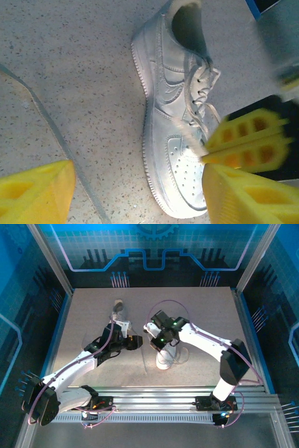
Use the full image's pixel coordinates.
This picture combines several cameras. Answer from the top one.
1. Is the working shoe @ 178,130 less than 9 centimeters from where the fingers end? Yes or no?
No.
